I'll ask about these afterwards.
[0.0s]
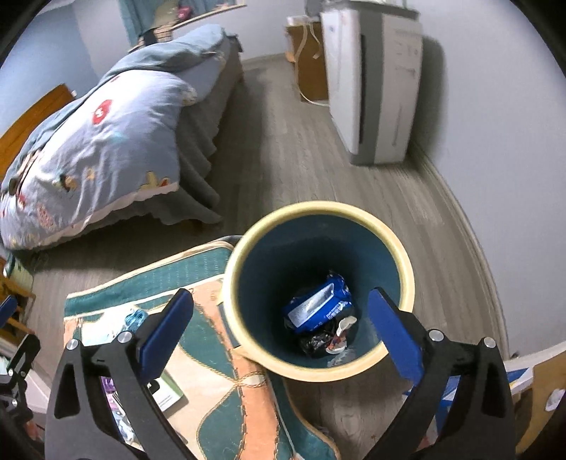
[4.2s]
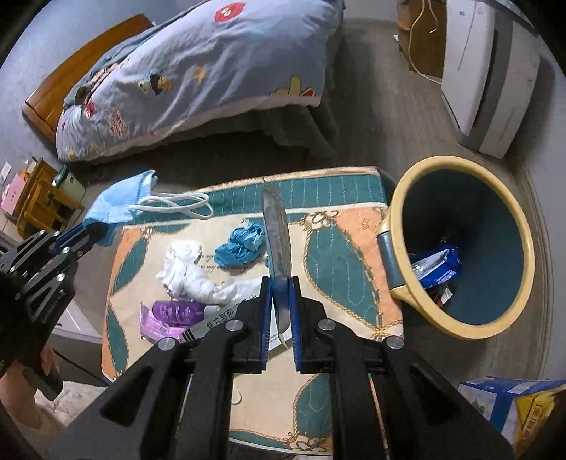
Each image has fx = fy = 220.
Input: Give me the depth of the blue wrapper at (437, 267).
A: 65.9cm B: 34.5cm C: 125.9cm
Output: B
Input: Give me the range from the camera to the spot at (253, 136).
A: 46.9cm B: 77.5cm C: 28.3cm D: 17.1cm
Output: B
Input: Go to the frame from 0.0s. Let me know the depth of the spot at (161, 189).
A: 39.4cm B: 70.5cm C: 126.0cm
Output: A
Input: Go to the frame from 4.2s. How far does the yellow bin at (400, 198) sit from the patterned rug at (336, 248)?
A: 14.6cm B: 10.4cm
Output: B
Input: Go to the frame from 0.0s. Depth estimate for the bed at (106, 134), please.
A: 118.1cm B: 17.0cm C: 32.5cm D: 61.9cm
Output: C
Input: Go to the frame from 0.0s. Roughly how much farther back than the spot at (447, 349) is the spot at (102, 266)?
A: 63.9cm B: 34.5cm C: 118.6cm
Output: A
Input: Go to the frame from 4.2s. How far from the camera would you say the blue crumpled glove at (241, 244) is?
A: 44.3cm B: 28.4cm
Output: B
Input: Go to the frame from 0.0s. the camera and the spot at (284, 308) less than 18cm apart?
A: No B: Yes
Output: A
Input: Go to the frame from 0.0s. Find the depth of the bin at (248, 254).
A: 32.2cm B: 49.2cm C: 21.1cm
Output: A
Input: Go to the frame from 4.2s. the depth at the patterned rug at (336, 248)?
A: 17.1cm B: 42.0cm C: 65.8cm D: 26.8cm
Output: D
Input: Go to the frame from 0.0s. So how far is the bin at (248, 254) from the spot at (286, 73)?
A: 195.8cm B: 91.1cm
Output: A
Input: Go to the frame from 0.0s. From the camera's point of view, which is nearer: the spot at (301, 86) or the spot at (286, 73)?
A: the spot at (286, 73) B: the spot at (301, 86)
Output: B
